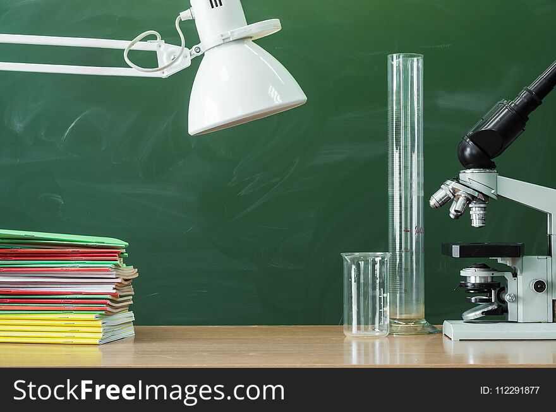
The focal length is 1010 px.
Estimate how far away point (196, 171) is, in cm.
196.4
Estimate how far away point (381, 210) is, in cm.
196.8
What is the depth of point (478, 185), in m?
1.670
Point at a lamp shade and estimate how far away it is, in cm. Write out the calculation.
Pixel: (239, 88)
Endpoints: (190, 102), (289, 73)
Size in pixels = sqrt((289 - 190)^2 + (102 - 73)^2) = 103 px
Physical size ≈ 14.3 cm
Depth = focal length * physical size / size in pixels = 1010 * 14.3 / 103 = 140.2 cm
